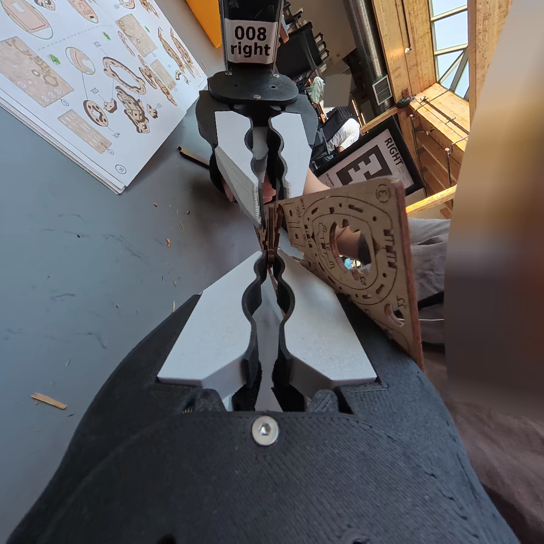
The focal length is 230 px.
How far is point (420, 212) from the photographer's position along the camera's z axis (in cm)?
451.4

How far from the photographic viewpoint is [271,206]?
0.440ft

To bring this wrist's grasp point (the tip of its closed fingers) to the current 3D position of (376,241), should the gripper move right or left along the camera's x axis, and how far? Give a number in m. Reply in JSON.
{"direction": "right", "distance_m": 0.031}

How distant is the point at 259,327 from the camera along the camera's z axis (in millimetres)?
228

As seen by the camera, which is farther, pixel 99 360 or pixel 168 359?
pixel 99 360

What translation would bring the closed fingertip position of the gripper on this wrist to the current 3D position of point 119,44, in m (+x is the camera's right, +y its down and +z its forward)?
(-0.115, -0.158, 0.020)

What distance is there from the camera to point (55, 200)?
117 millimetres

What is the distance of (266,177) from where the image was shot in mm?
218

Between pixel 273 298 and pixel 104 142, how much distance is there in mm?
203

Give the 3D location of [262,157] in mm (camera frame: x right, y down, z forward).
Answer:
(-8, -101, 201)

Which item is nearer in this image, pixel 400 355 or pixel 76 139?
pixel 400 355

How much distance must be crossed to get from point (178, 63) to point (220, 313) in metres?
0.311

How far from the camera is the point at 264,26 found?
0.170 metres

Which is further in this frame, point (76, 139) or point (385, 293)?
point (76, 139)

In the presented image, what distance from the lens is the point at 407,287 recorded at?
6.2 cm

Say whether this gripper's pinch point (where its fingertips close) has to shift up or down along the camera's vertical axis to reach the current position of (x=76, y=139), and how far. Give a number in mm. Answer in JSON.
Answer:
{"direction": "up", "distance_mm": 64}

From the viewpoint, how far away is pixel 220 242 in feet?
0.733

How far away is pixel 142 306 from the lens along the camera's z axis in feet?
0.445

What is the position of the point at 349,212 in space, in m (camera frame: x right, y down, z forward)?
(0.025, -0.019, 0.073)

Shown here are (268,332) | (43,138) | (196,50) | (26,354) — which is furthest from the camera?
(196,50)

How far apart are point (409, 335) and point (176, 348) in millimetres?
72

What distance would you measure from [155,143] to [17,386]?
17.1 centimetres

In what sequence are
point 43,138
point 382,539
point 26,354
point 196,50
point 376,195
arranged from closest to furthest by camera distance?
point 382,539 < point 376,195 < point 26,354 < point 43,138 < point 196,50

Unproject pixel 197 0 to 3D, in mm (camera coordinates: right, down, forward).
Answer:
(-121, -439, 368)

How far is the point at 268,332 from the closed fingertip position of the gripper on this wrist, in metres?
0.116

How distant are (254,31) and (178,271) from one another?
190 mm

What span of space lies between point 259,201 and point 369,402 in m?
0.114
